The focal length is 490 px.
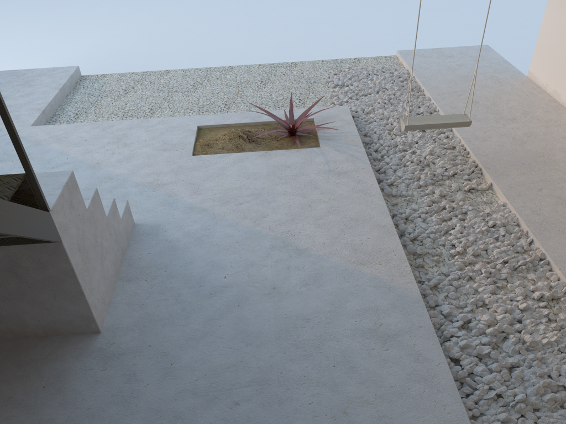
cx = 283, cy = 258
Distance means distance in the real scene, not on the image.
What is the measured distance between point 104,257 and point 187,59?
6.35 meters

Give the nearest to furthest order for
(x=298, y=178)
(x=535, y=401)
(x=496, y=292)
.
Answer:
(x=535, y=401) < (x=496, y=292) < (x=298, y=178)

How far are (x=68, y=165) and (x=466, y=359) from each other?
10.5ft

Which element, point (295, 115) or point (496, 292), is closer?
point (496, 292)

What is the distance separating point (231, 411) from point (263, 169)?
2038 millimetres

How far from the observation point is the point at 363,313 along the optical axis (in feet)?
8.08

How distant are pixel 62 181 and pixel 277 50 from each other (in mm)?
6814

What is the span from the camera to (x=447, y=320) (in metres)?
2.55

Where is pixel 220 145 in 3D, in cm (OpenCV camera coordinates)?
(-50, -91, 392)

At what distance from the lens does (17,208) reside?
173 cm

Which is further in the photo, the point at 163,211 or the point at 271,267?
the point at 163,211

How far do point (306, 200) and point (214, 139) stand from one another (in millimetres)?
1189

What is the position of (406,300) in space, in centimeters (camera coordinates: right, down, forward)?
(64, 22, 252)

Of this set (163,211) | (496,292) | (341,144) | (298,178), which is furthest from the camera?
(341,144)

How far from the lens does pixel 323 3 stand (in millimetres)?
10473

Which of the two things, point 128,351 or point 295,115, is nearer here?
point 128,351

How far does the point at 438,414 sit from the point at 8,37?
10819 mm

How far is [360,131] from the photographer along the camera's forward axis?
4224 mm

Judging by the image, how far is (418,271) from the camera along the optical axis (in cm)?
285

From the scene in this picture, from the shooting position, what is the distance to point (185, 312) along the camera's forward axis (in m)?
2.52

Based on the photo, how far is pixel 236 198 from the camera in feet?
10.9

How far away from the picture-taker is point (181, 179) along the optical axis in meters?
3.57

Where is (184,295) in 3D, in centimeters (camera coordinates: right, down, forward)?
(-53, 20, 262)
